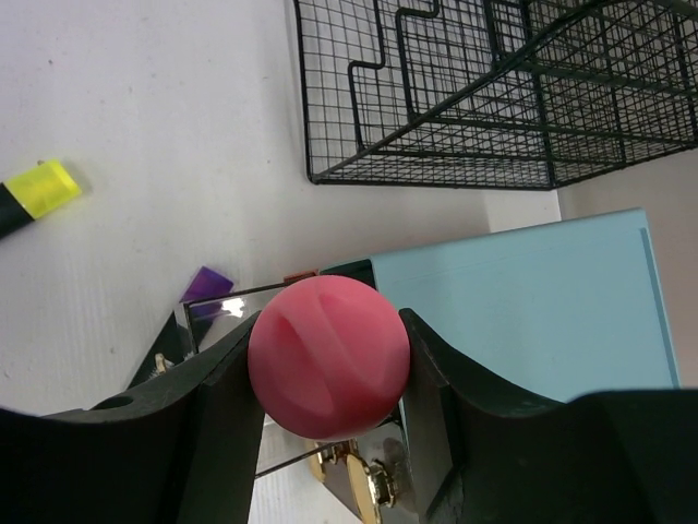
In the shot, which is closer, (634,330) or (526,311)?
(526,311)

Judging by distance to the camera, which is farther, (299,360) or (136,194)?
(136,194)

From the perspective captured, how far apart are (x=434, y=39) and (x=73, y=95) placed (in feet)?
1.073

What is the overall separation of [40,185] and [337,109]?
228 millimetres

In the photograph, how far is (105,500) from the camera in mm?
54

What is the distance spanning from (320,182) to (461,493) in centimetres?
31.2

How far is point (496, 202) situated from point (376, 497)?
319mm

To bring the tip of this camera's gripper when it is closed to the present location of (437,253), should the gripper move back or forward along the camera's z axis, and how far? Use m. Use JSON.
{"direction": "forward", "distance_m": 0.073}

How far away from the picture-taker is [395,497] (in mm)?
223

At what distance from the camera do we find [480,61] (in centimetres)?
45.4

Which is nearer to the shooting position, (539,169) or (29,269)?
(29,269)

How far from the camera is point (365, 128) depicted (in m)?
0.384

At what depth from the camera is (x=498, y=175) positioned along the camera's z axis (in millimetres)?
445

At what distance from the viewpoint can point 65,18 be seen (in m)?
0.291

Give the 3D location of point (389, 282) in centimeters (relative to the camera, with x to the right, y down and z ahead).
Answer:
(1.9, 0.8, 20.8)

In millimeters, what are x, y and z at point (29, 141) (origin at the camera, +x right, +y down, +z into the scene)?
(-206, -80, 274)

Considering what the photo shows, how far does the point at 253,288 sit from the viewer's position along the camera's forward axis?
321 mm

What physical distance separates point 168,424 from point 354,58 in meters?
0.387

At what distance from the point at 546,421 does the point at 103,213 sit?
1.026ft

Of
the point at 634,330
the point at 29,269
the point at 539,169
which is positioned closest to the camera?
the point at 29,269

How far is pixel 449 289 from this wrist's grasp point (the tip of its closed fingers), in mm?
93

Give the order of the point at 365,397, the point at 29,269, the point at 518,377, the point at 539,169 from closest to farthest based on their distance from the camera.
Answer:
the point at 365,397, the point at 518,377, the point at 29,269, the point at 539,169

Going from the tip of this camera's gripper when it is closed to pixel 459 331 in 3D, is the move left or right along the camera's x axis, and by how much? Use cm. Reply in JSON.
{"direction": "right", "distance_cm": 6.1}

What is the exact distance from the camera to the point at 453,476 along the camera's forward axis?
6.9cm

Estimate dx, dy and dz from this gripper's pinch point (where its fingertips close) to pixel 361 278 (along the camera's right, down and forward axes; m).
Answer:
(0.010, -0.012, 0.068)

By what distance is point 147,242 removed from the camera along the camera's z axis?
0.298 meters

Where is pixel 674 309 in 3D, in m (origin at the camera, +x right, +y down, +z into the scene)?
(0.314, 0.043, 0.413)
